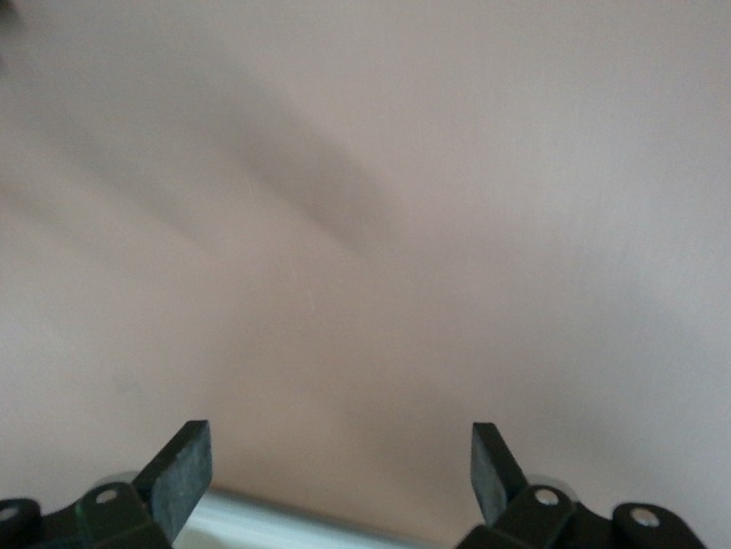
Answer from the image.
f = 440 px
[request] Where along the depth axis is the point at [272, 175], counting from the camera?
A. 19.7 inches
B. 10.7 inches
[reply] B
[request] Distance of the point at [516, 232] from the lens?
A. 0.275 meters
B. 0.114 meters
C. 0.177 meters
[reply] A
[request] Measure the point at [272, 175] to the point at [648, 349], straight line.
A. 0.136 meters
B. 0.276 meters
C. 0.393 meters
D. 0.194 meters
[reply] B
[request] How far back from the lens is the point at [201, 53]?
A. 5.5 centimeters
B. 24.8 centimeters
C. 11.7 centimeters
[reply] B
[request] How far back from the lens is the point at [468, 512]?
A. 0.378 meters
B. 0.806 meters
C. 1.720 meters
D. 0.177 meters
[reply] A
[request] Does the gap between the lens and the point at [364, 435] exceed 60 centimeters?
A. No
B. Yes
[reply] A
